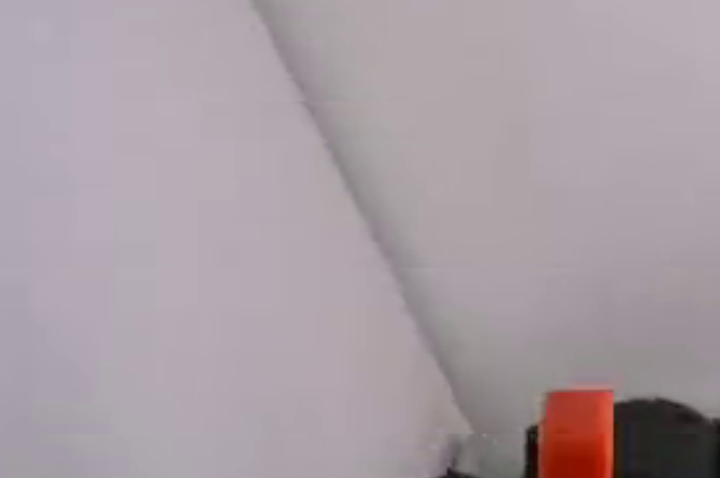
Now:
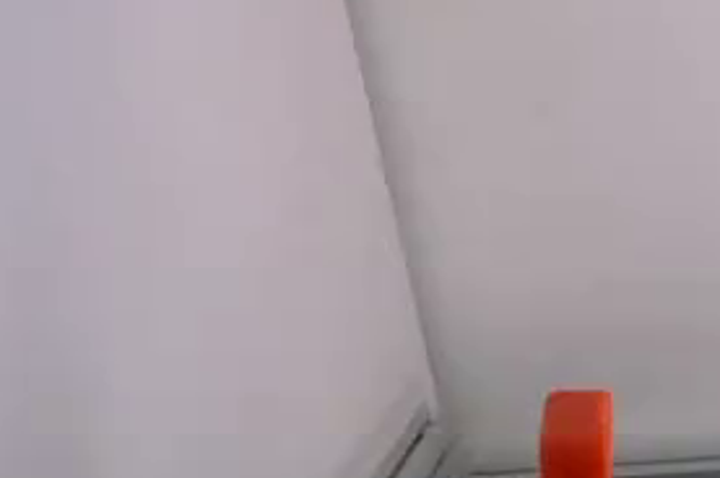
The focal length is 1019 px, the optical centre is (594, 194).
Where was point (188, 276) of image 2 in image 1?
[173, 362]
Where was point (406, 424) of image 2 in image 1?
[439, 454]
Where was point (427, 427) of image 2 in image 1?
[460, 451]
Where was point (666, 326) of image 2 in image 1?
[666, 294]
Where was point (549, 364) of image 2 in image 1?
[564, 358]
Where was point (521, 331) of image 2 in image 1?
[528, 333]
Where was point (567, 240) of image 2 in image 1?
[550, 235]
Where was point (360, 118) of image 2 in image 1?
[320, 166]
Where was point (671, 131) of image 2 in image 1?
[622, 105]
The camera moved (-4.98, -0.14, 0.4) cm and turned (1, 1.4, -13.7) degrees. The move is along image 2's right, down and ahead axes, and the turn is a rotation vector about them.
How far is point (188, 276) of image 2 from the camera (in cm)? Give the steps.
In image 1: (173, 362)
Lens distortion: small
Without the rotation = (173, 362) rotated by (-1, -1.4, 13.7) degrees = (112, 273)
Parallax in x = 112 - 188 = -76 px
Pixels from centre = 112 - 594 = -482 px
Depth = (focal length * move right - pixels from centre * move ahead) / parallax = (1019 * (-4.98) - (-482) * 0.4) / (-76) = (-5074.62 - (-192.8)) / (-76) = -4881.82 / (-76) = 64.2 cm
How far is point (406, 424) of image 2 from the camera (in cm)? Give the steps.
In image 1: (439, 454)
Lens distortion: small
Without the rotation = (439, 454) rotated by (-1, -1.4, 13.7) degrees = (353, 427)
Parallax in x = 353 - 406 = -53 px
Pixels from centre = 353 - 594 = -241 px
Depth = (focal length * move right - pixels from centre * move ahead) / parallax = (1019 * (-4.98) - (-241) * 0.4) / (-53) = (-5074.62 - (-96.4)) / (-53) = -4978.22 / (-53) = 93.9 cm
